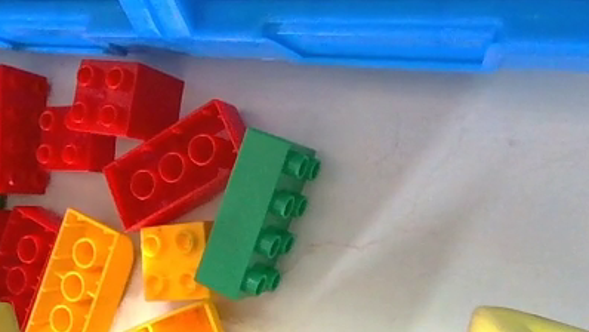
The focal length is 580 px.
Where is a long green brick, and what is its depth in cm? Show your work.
Location: (276, 168)
Opposite edges: (231, 296), (286, 140)
Span in pixels = sqrt((286 - 231)^2 + (296 - 140)^2) = 165 px
True span ≈ 6.2 cm
Depth = focal length * true span / span in pixels = 580 * 6.2 / 165 = 21.8 cm
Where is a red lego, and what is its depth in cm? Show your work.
Location: (181, 168)
Opposite edges: (117, 207), (244, 129)
Span in pixels = sqrt((244 - 117)^2 + (207 - 129)^2) = 149 px
True span ≈ 6.6 cm
Depth = focal length * true span / span in pixels = 580 * 6.6 / 149 = 25.7 cm
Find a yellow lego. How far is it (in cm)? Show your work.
Location: (88, 271)
Opposite edges: (43, 278), (117, 305)
Span in pixels = sqrt((117 - 43)^2 + (305 - 278)^2) = 79 px
True span ≈ 3.7 cm
Depth = focal length * true span / span in pixels = 580 * 3.7 / 79 = 27.2 cm
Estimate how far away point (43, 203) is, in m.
0.302
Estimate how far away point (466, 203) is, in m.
0.215
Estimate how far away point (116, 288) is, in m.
0.262
